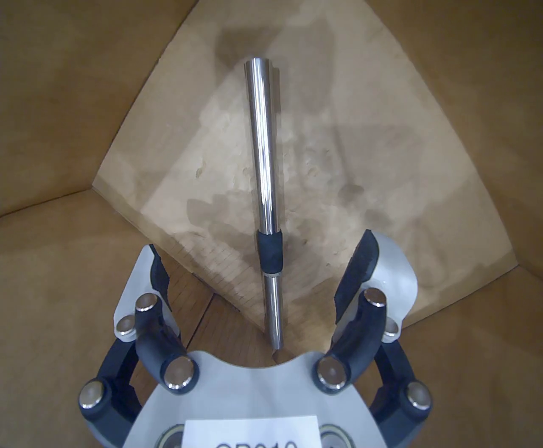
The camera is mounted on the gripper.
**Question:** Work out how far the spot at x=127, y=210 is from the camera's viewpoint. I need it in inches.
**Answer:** 6.8 in

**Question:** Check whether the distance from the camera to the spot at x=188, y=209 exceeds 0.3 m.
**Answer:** No

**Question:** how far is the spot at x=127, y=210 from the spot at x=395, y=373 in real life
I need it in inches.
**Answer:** 8.0 in

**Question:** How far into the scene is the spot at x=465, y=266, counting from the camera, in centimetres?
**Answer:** 16.0 cm

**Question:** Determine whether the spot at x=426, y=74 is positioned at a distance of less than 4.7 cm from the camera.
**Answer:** No

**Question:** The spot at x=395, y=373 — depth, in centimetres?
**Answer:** 7.1 cm

